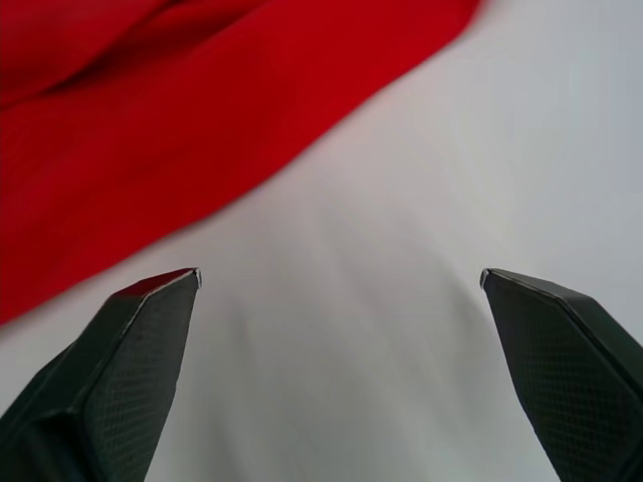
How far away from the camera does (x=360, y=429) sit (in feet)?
0.393

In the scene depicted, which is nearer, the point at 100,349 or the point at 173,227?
the point at 100,349

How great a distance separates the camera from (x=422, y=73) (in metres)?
0.152

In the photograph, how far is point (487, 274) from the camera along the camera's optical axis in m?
0.102

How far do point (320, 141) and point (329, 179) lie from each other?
0.017 metres

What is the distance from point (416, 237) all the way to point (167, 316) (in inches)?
3.32

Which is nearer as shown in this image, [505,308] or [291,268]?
[505,308]

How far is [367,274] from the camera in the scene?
13.4cm

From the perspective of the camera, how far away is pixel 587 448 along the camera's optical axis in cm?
6.4

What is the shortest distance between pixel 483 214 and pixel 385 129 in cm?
4.8

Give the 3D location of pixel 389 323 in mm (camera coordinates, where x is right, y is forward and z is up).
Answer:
(22, 127, -27)

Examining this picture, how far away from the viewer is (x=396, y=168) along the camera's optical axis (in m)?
0.143

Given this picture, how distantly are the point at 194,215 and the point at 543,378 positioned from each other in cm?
12.3

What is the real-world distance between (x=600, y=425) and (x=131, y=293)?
0.084 metres

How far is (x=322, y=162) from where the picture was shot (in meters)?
0.149

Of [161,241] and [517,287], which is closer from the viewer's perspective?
[517,287]

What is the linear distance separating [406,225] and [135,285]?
87 mm

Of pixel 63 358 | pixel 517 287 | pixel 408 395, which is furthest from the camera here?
pixel 408 395

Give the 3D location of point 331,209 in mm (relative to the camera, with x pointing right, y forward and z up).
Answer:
(3, 143, 11)

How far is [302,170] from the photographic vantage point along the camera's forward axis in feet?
0.491

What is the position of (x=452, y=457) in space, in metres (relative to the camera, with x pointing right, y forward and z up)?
(0.036, 0.109, -0.061)

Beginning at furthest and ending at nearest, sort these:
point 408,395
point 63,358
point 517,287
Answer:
point 408,395 → point 517,287 → point 63,358

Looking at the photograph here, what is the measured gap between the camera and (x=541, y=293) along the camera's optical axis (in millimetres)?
76
